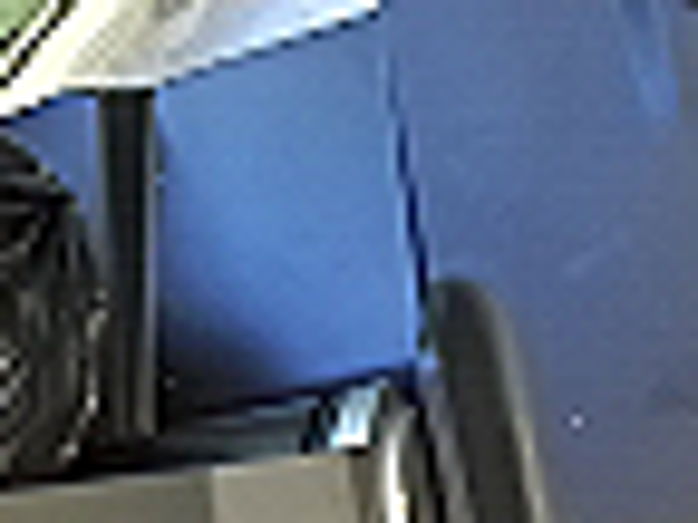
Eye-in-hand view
The camera's distance to the spot at (33, 372) comes out to 35.1 cm.
From the lens, the spot at (693, 479) is about 36.2 cm away.
Of the spot at (285, 130) and the spot at (14, 188), the more distant from the viewpoint is the spot at (285, 130).
From the lens, the spot at (159, 266) is about 54.4 cm away.
